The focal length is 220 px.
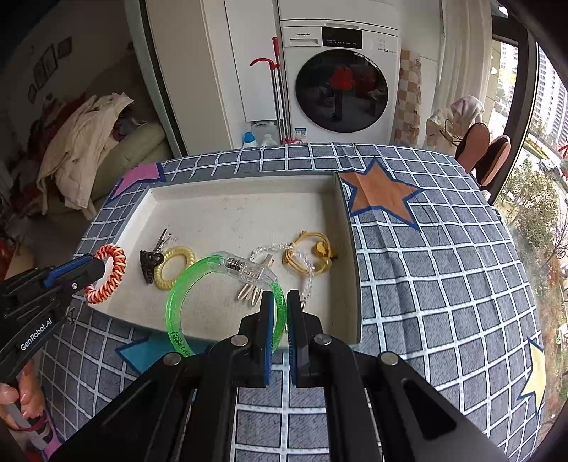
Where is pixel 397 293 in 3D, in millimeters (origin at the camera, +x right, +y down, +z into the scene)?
(119, 50, 191)

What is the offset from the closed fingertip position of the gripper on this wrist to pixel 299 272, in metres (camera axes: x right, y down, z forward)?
(0.020, -0.007, 0.086)

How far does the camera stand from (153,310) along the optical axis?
0.663 ft

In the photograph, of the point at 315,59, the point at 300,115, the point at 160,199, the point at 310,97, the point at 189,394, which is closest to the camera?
the point at 189,394

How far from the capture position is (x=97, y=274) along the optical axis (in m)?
0.14

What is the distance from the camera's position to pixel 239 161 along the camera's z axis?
1.191 feet

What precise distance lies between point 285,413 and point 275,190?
26.0 cm

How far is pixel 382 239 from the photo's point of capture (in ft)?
0.75

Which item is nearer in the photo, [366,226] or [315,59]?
[366,226]

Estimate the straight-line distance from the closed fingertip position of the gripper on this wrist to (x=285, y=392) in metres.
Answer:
0.09

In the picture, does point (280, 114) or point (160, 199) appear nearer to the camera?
point (160, 199)

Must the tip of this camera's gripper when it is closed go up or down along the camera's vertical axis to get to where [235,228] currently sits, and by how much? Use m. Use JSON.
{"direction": "up", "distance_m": 0.054}

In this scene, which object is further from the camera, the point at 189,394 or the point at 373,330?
the point at 373,330

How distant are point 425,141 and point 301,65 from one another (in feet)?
2.32

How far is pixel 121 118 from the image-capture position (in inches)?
30.44

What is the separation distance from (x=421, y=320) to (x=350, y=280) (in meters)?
0.09

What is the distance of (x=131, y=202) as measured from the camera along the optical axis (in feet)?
1.12

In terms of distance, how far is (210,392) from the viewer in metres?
0.05

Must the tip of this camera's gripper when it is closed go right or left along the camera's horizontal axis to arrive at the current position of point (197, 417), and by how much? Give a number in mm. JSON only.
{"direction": "left", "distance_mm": 21}

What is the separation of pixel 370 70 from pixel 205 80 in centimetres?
78.8

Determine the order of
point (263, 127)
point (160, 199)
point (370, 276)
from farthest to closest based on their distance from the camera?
point (263, 127) > point (160, 199) > point (370, 276)

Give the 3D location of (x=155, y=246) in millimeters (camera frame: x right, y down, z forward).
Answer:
(-155, 4, 247)

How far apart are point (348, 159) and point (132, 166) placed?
847 mm

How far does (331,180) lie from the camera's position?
26.9cm

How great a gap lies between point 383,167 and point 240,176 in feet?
0.76

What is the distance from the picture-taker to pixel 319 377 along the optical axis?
0.202ft

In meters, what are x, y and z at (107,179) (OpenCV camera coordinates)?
(-0.750, -0.276, 0.711)
